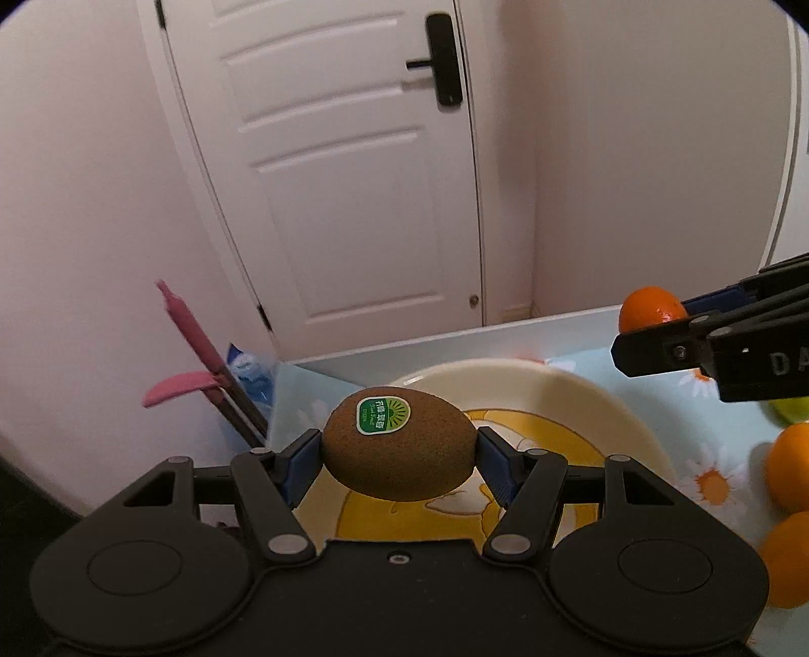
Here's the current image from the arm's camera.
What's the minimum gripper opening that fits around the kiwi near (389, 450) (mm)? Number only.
57

